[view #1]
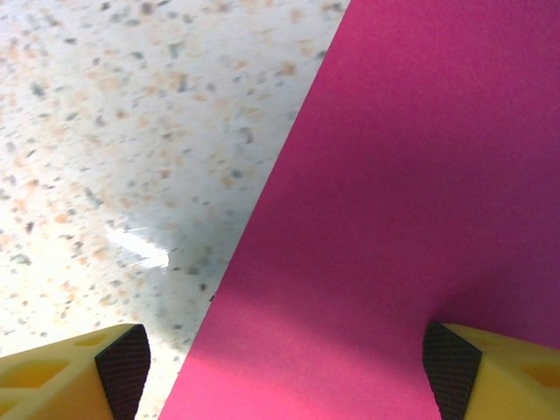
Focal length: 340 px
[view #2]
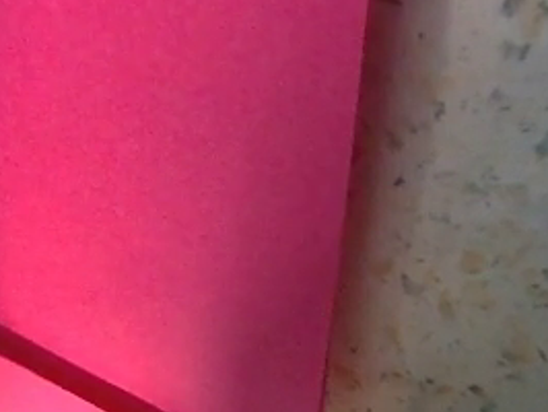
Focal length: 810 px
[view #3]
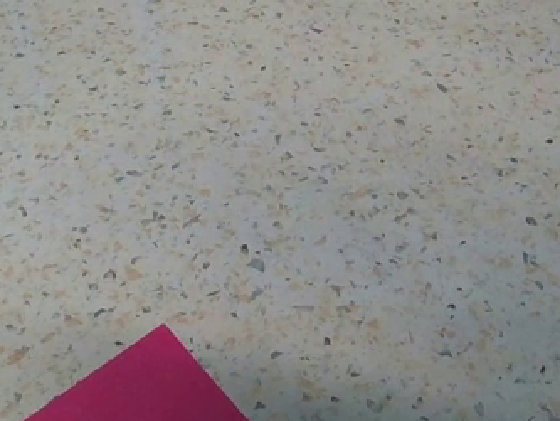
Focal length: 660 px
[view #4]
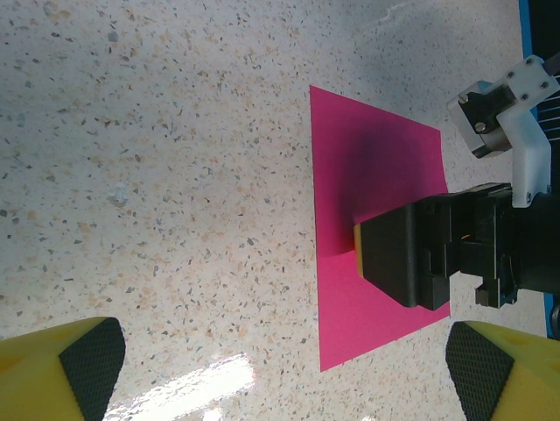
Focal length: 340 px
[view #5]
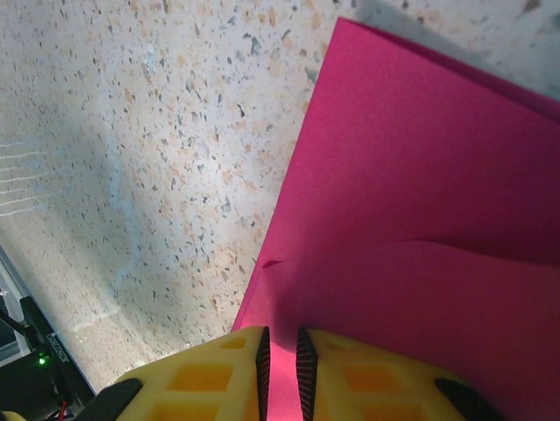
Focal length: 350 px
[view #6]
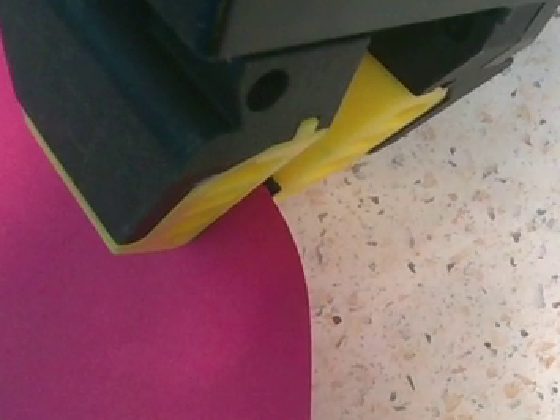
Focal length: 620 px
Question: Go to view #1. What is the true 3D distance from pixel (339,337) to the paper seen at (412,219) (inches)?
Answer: 1.5 inches

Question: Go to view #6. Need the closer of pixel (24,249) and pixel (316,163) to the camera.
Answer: pixel (316,163)

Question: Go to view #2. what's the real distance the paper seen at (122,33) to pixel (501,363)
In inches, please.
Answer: 2.4 inches

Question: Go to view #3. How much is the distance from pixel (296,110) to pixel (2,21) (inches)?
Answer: 5.0 inches

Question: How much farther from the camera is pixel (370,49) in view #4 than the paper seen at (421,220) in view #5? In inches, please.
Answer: 8.6 inches

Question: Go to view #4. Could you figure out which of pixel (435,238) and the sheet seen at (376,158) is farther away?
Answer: the sheet seen at (376,158)

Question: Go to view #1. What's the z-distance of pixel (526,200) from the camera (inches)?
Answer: 3.2 inches

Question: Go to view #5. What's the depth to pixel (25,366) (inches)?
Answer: 12.7 inches

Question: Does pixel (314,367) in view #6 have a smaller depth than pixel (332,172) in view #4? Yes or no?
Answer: yes

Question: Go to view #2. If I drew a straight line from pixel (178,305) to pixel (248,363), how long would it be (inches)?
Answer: 0.5 inches

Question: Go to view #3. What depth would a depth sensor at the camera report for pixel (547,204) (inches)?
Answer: 8.6 inches

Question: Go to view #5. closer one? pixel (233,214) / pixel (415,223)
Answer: pixel (415,223)

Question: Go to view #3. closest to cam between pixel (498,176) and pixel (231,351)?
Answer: pixel (231,351)

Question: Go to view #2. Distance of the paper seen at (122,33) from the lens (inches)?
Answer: 4.1 inches

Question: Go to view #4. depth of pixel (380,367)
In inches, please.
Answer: 10.3 inches

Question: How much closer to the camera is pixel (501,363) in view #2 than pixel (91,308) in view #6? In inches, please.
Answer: 2.9 inches

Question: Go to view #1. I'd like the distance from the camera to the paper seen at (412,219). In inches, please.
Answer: 3.4 inches

